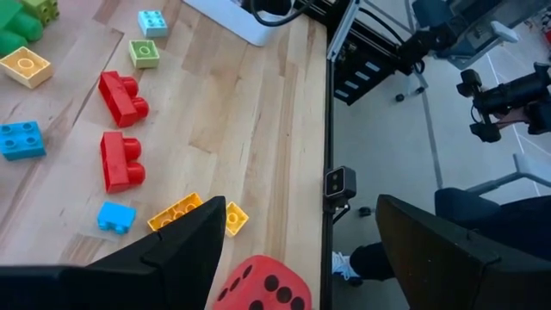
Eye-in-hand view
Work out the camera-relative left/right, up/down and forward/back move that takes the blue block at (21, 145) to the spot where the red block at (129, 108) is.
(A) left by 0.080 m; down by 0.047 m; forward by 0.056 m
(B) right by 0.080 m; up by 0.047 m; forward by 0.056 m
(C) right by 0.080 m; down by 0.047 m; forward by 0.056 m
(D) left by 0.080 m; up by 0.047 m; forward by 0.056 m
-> (B) right by 0.080 m; up by 0.047 m; forward by 0.056 m
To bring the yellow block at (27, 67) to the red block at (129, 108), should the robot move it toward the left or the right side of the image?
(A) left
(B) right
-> (B) right
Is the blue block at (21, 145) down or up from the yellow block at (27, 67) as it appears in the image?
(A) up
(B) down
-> (B) down
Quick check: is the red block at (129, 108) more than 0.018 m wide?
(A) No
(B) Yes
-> (B) Yes
